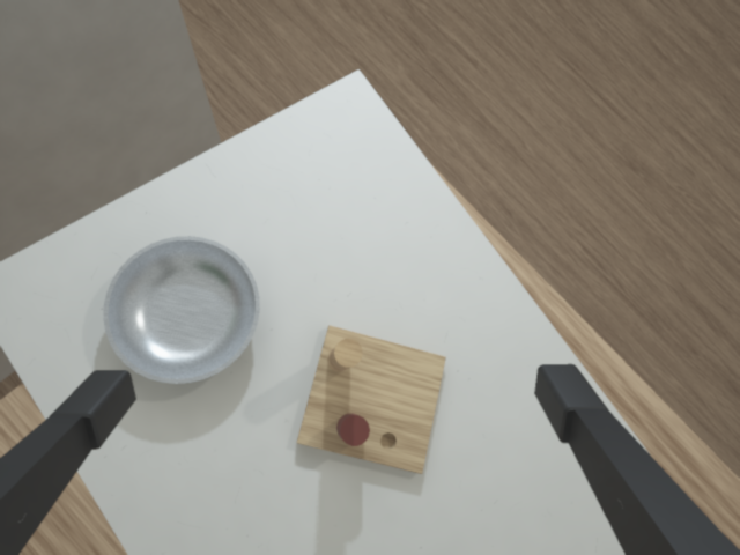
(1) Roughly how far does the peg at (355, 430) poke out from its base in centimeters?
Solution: Approximately 2.8 centimetres
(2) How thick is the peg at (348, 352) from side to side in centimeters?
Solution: Approximately 1.7 centimetres
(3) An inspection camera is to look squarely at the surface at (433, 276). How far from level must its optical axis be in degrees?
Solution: Approximately 90 deg
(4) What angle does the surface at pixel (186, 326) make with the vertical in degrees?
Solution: Approximately 90 deg
